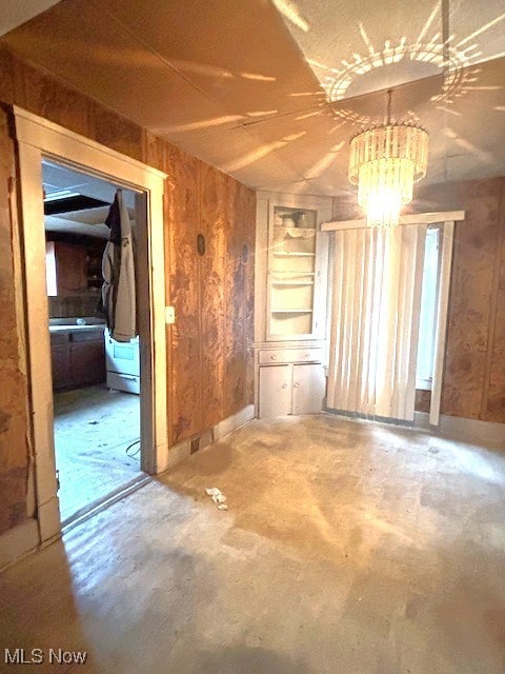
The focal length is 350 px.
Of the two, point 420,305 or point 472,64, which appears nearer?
point 472,64

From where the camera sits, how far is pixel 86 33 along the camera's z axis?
1.41 meters

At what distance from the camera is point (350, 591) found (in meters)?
1.55

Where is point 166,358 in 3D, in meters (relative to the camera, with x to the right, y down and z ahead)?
(-0.62, 0.16, 2.54)

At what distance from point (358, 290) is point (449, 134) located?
5.20ft

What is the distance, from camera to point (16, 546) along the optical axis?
66.6 inches

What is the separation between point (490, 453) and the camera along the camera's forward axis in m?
2.98

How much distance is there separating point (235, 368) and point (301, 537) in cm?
176

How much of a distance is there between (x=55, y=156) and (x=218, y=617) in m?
2.21

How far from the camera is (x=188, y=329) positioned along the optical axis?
275cm

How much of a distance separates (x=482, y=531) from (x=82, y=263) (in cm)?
581

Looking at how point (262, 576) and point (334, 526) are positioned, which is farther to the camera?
point (334, 526)

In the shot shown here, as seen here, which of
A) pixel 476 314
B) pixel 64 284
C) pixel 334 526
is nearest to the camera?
pixel 334 526

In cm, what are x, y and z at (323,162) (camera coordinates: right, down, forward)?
(55, -135, 272)

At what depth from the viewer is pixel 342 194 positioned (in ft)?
11.8

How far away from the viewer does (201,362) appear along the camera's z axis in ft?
9.57

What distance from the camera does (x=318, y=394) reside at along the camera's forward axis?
390 centimetres

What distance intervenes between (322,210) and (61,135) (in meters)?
2.62

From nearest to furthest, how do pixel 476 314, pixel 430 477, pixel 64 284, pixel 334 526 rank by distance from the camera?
pixel 334 526 → pixel 430 477 → pixel 476 314 → pixel 64 284

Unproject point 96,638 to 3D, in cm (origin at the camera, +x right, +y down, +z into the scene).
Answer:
(-59, 113, 132)

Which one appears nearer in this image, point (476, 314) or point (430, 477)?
point (430, 477)

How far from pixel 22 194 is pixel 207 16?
1072mm

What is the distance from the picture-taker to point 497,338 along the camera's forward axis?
3.14 m
